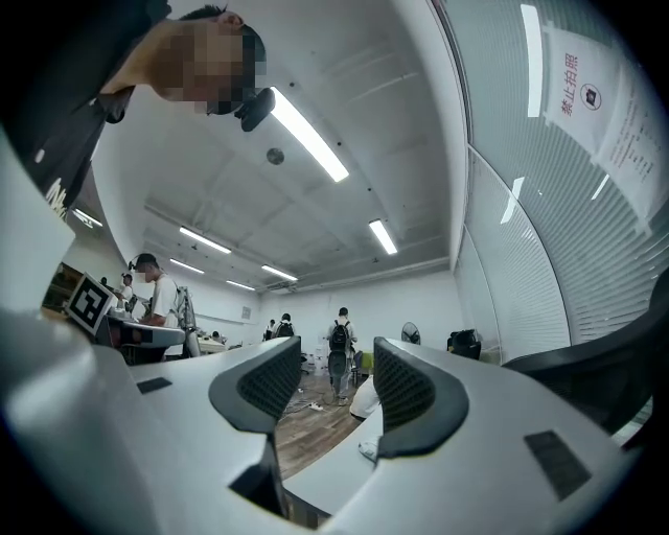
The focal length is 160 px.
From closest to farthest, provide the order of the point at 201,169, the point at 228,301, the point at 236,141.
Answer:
the point at 236,141
the point at 201,169
the point at 228,301

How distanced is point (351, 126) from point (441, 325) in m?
4.40

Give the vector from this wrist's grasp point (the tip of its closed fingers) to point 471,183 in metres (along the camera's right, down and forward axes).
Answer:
(1.270, -0.783, 0.987)

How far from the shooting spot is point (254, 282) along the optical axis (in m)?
6.90

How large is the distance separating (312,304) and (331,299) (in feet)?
2.95

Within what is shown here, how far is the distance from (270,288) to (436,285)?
19.626ft

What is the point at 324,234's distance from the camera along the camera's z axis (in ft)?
13.95

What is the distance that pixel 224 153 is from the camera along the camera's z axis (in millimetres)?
2064

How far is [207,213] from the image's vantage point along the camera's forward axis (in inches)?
130.69

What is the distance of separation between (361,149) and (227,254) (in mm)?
5215

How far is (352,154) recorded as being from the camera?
2198 mm

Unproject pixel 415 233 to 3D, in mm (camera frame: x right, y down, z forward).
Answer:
(2134, -768, 3876)

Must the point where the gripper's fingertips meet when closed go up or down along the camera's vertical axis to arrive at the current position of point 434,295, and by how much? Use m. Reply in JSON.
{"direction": "down", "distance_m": 0.775}

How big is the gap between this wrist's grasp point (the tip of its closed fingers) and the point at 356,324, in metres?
4.82

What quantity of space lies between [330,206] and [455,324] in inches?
157.11

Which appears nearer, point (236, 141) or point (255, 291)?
point (236, 141)

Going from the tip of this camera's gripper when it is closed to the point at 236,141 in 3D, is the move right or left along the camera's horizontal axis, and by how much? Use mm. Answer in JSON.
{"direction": "left", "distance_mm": 1552}

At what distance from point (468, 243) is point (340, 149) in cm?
229.4

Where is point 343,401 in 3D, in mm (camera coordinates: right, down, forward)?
(161, 2520, 2322)

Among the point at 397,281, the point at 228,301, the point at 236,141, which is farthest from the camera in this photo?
the point at 228,301

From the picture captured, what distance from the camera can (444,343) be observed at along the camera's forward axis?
3084mm

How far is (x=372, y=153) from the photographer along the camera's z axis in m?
2.15

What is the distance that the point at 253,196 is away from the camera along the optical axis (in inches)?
118.94

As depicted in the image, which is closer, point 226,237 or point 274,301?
point 226,237

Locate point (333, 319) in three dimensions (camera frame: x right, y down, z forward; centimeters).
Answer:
(-1.7, 185.5, 501.4)

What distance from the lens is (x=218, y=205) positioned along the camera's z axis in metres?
3.12

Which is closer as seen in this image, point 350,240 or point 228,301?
point 350,240
